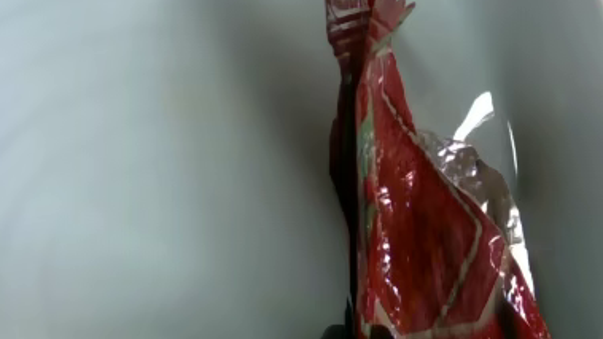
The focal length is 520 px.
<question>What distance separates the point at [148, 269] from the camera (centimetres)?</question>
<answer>approx. 9.6 cm</answer>
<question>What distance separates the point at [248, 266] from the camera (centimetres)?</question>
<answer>approx. 10.2 cm</answer>
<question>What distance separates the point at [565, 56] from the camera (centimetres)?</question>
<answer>approx. 9.6 cm</answer>
